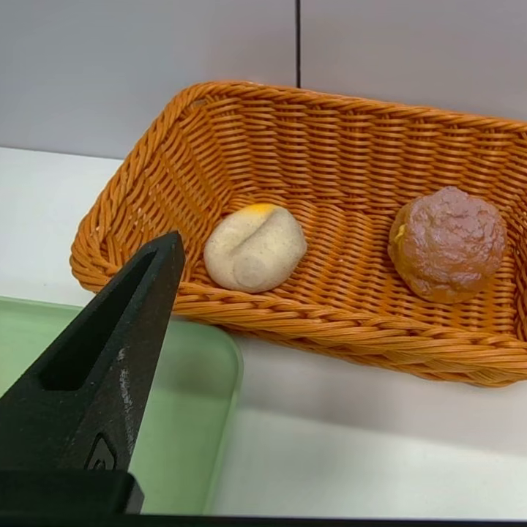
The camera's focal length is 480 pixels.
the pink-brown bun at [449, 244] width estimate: 7.3 cm.
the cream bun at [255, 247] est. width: 6.7 cm.
